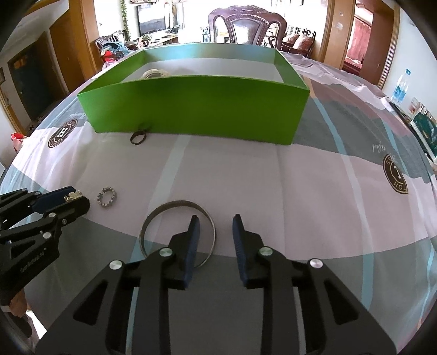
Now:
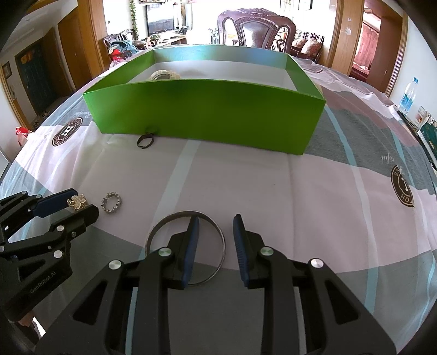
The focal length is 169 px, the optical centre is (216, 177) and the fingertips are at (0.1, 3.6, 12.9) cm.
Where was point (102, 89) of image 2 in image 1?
[96, 89]
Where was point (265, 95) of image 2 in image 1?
[252, 88]
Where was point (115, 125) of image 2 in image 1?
[109, 124]
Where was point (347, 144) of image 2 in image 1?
[336, 133]
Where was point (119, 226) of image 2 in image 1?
[114, 219]
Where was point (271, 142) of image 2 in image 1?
[259, 134]
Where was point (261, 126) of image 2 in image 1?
[248, 118]
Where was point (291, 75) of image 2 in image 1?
[279, 69]
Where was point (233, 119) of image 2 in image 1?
[222, 112]
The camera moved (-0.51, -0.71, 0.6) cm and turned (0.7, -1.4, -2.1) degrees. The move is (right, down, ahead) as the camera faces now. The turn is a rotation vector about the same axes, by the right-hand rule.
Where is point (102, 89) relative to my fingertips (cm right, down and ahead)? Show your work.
In image 1: (96, 89)
Lens distortion: too large to triangulate
Estimated depth ≈ 13.8 cm
Right of the camera ≈ -12.8 cm
Down from the camera ≈ -9.9 cm
From the fingertips = (right, down, depth) - fingertips = (-12.8, -9.9, 13.8) - (0.1, 3.6, 12.9) = (-12.9, -13.5, 0.9) cm
Is that point where the fingertips would close? no
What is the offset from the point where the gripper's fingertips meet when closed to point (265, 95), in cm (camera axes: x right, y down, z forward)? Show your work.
In image 1: (252, 88)
Lens distortion: too large to triangulate
Estimated depth ≈ 12.5 cm
Right of the camera ≈ 4.1 cm
Down from the camera ≈ -6.9 cm
From the fingertips = (right, down, depth) - fingertips = (4.1, -6.9, 12.5) - (0.1, 3.6, 12.9) = (4.0, -10.5, -0.4) cm
Is that point where the fingertips would close? no
